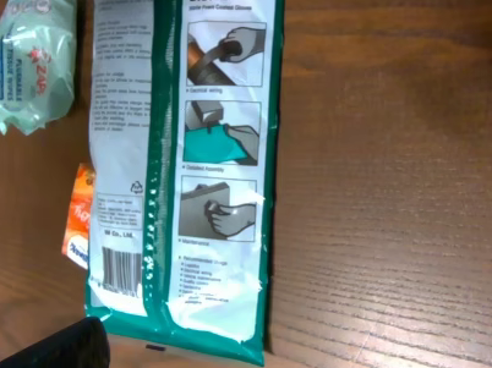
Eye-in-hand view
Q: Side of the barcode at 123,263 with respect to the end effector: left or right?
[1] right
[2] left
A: [2]
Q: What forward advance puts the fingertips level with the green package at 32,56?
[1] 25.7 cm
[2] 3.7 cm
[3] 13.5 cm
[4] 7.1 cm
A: [1]
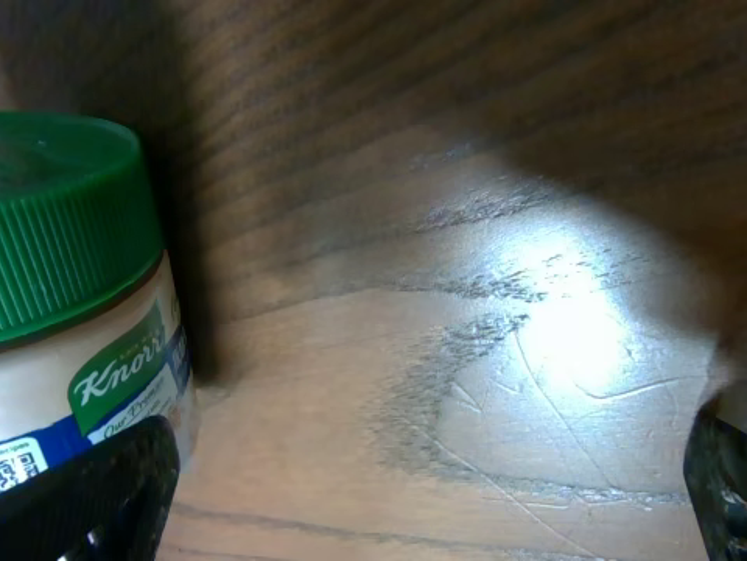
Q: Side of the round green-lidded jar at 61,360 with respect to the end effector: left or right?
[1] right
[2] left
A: [2]
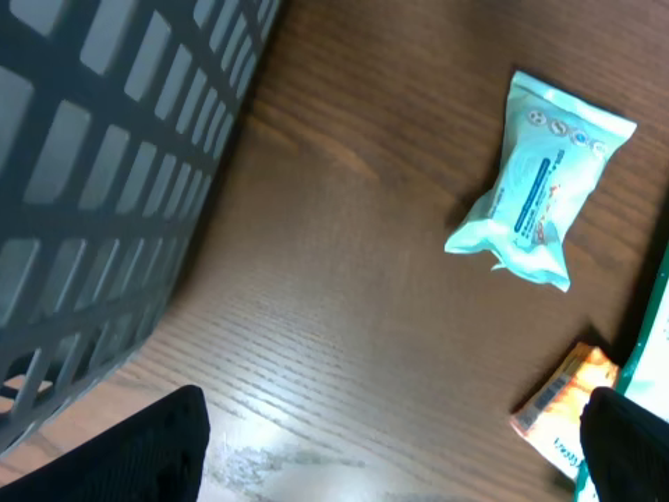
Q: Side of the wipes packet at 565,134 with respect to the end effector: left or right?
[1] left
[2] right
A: [2]
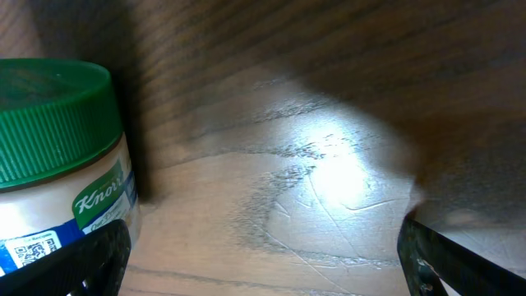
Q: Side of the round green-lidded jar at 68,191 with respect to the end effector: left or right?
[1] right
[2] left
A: [2]
